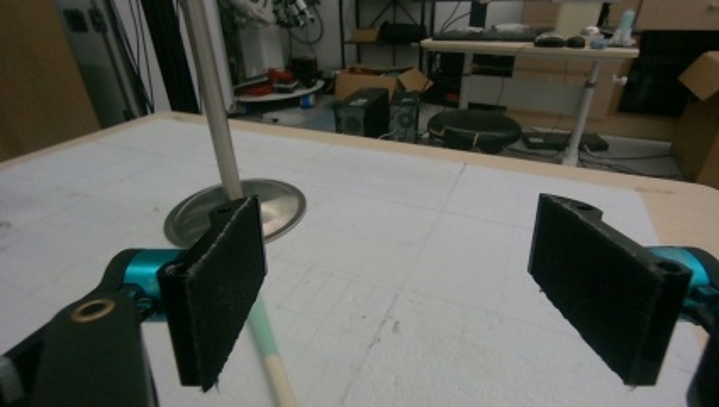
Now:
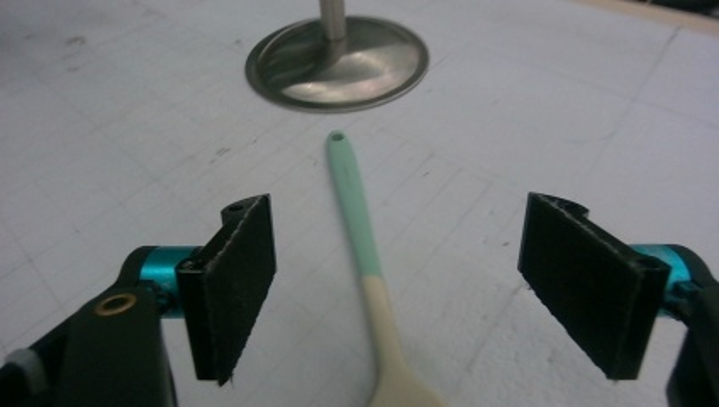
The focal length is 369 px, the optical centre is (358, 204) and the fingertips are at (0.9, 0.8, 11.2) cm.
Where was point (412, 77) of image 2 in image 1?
[294, 217]
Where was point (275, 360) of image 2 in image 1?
out of view
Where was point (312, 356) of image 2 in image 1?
out of view
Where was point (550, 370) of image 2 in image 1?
[395, 390]
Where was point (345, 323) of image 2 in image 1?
[254, 394]
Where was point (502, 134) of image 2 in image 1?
[359, 247]
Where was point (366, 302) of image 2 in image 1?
[269, 375]
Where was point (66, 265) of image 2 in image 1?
out of view
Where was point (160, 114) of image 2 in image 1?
[90, 273]
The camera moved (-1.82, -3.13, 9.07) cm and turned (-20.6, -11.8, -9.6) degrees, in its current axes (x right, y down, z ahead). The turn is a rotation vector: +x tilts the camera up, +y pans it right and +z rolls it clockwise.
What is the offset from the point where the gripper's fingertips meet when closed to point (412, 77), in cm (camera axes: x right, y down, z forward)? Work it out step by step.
Match in image 1: (294, 217)
Lens distortion: small
Without the rotation = (294, 217) rotated by (20.6, 11.8, 9.6) degrees = (380, 76)
Disparity in x = 380 - 412 = -32 px
Pixels from centre = 380 - 358 = 22 px
Depth = (focal length * move right - pixels from centre * move ahead) / disparity = (369 * (-1.82) - 22 * 9.07) / (-32) = (-671.58 - 199.54) / (-32) = -871.12 / (-32) = 27.2 cm
Right of the camera = (x - centre x) * depth / focal length = (412 - 358) * 27.2 / 369 = 4.0 cm
Down from the camera = (y - centre y) * depth / focal length = (77 - 204) * 27.2 / 369 = -9.4 cm
From the fingertips = (right, down, depth) - fingertips = (4.0, -9.4, 27.2) - (0.9, 0.8, 11.2) = (3.1, -10.2, 16.0) cm
Between the fingers? no
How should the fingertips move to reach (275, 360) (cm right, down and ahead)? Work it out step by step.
Match in image 1: out of view, so can't triangulate
Depth by eye ≈ 14.9 cm
Right of the camera = (x - centre x) * depth / focal length = (275 - 358) * 14.9 / 369 = -3.4 cm
Down from the camera = (y - centre y) * depth / focal length = (360 - 204) * 14.9 / 369 = 6.3 cm
From the fingertips = (right, down, depth) - fingertips = (-3.4, 6.3, 14.9) - (0.9, 0.8, 11.2) = (-4.3, 5.5, 3.7) cm
Between the fingers? no
